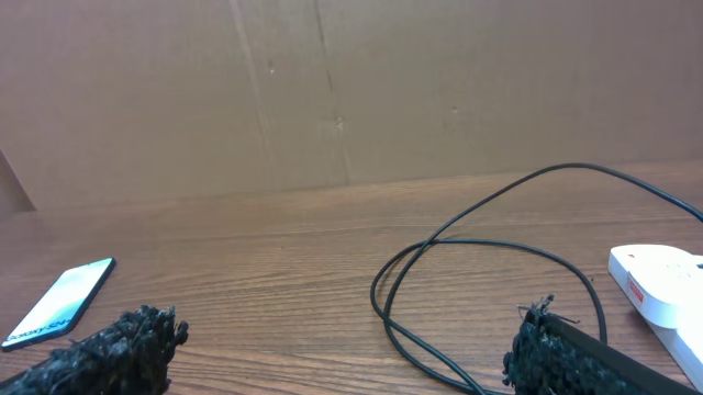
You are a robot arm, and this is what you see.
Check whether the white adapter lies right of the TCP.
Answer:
Yes
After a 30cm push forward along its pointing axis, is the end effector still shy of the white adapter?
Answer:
No
